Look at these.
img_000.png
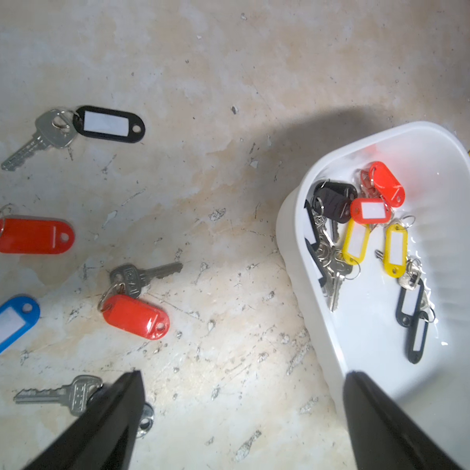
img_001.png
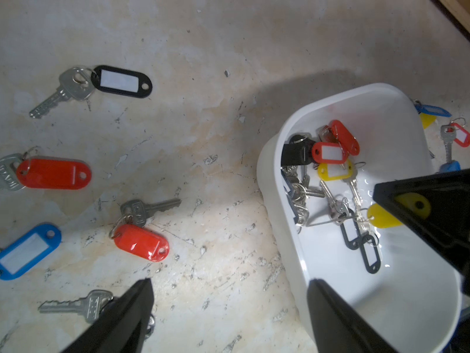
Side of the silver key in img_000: left.
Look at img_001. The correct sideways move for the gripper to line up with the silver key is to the left.
